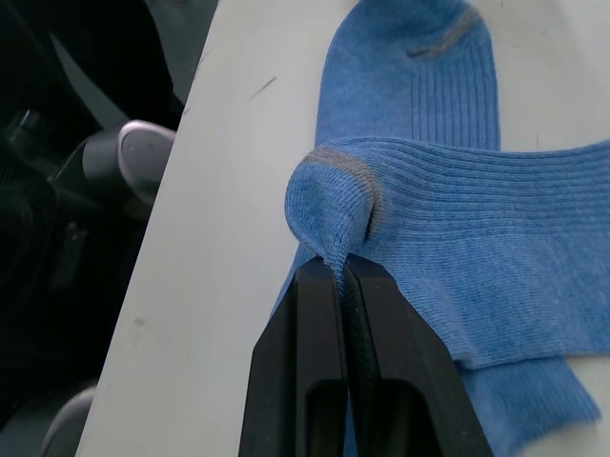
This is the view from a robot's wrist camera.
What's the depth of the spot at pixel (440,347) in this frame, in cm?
Roughly 6.5 cm

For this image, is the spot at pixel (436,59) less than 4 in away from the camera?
No

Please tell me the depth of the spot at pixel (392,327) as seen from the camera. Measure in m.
Roughly 0.066 m

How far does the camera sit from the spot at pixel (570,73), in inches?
Roughly 6.6 in

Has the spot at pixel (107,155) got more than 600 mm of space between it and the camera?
No

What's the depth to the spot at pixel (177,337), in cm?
Roughly 14.4 cm

